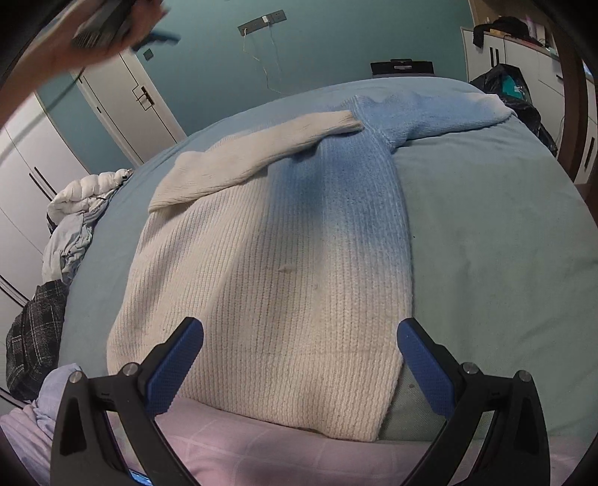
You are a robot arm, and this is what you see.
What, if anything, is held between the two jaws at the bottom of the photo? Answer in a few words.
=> Nothing is gripped
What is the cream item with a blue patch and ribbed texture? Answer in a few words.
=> A knit sweater
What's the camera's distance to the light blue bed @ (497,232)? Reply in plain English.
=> About 18.9 cm.
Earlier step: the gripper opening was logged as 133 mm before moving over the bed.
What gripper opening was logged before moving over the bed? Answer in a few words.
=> 133 mm
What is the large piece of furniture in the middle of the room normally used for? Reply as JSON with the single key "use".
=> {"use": "sleeping"}
